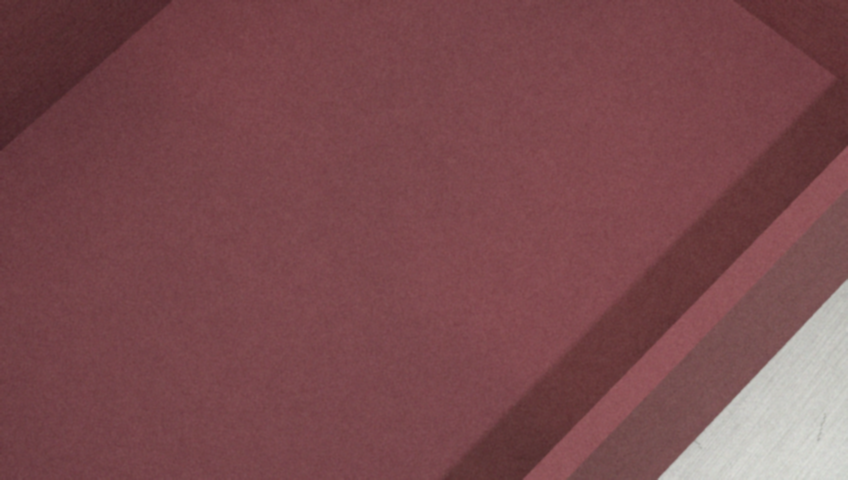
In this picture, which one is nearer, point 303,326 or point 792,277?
point 792,277

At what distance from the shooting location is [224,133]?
0.64m

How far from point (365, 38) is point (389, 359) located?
0.09m

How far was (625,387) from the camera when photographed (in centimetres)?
54.0

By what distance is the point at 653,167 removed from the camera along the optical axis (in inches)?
25.11

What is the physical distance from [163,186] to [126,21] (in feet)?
0.14

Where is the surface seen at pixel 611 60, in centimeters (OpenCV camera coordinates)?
(4.6, -4.4, 65.2)

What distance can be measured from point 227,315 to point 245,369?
1.5cm

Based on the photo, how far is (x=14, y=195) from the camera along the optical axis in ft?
2.08

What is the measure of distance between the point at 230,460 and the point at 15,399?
0.171 ft

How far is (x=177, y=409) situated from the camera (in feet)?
1.99

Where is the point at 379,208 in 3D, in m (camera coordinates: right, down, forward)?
(-0.011, -0.008, 0.632)

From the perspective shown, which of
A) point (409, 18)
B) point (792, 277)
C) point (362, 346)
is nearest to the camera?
point (792, 277)

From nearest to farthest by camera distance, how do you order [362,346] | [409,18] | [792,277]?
[792,277] → [362,346] → [409,18]

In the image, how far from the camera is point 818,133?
0.64 m

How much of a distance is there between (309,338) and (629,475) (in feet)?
0.28

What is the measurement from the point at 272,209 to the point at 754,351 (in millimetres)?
121

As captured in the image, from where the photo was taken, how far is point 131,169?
636 millimetres

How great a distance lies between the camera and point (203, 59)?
0.65 meters

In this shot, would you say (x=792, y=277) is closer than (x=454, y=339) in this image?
Yes

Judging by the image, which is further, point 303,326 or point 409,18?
point 409,18

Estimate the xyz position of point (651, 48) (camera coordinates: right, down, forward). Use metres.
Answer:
(0.056, -0.047, 0.653)

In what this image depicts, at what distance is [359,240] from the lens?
0.63m
